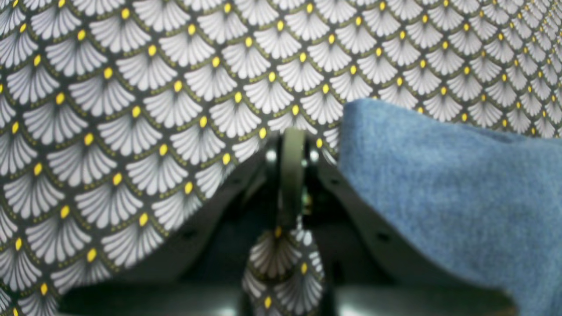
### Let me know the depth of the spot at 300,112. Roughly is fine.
0.16 metres

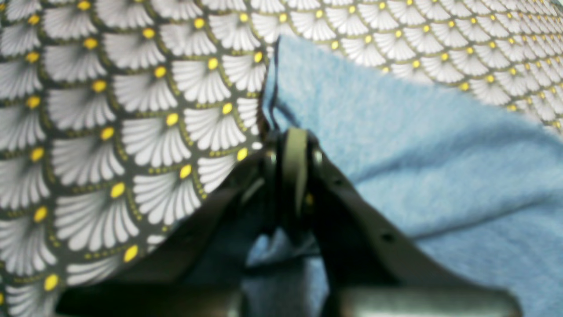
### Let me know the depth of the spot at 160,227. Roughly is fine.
0.11 metres

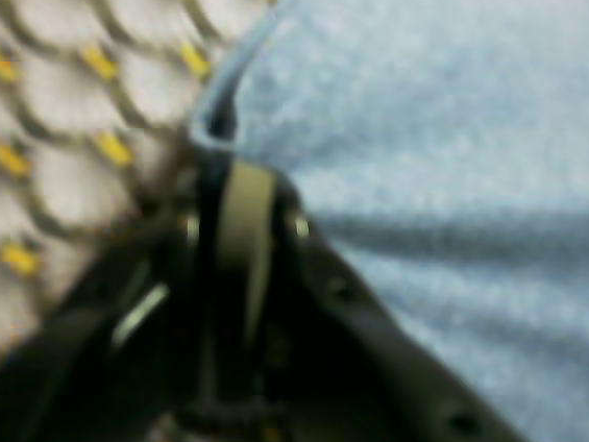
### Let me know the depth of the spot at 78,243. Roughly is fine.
0.14 metres

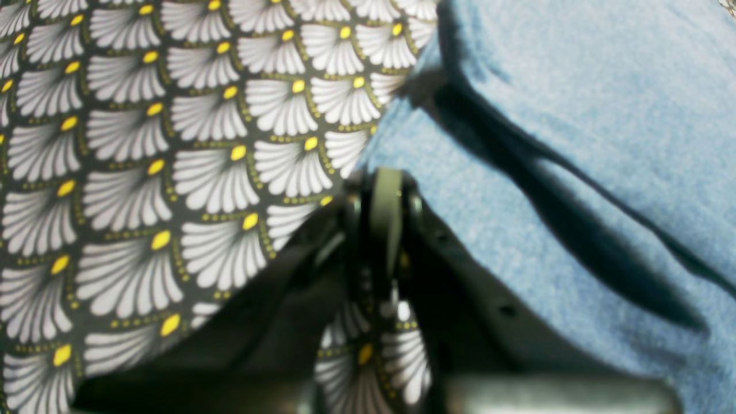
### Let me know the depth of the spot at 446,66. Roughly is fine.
0.14 metres

